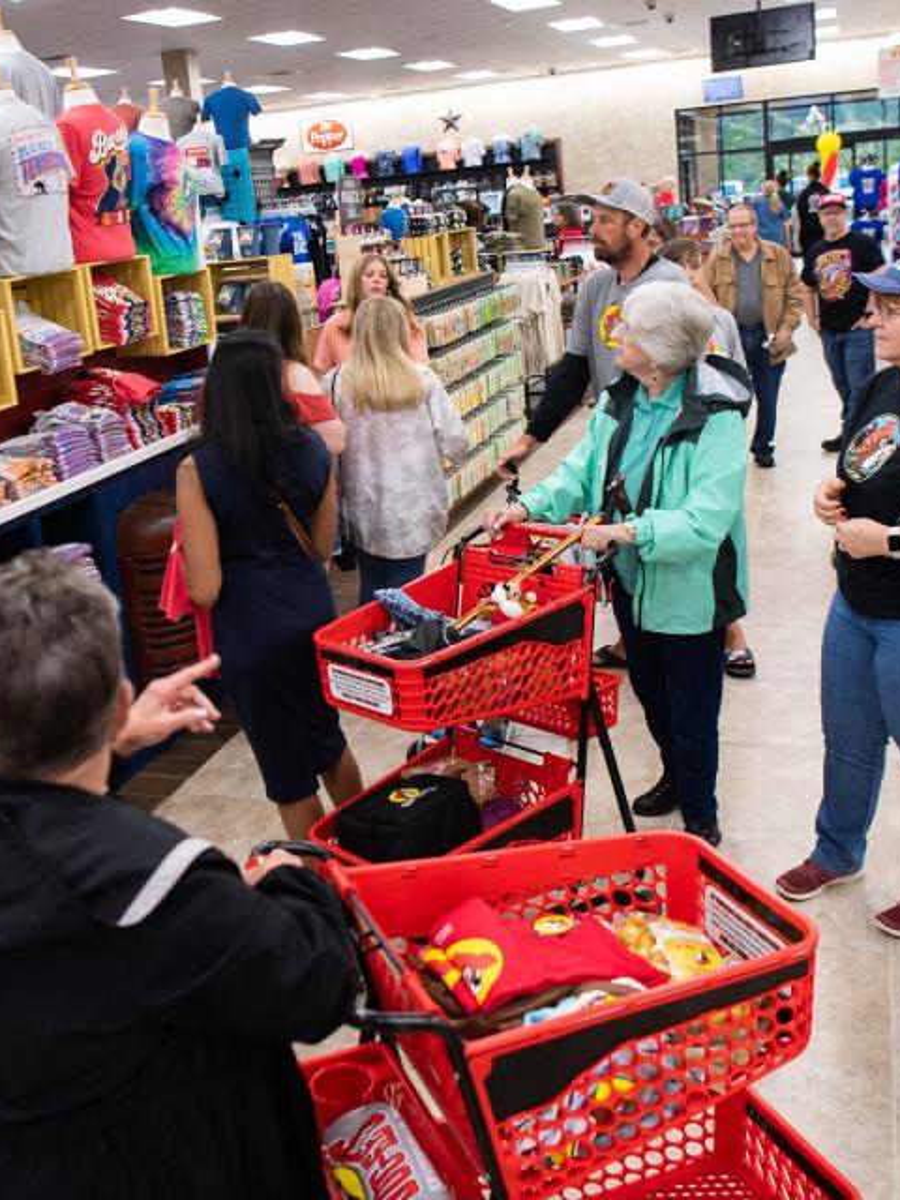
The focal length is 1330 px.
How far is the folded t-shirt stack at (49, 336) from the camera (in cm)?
501.2
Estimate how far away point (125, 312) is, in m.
5.578
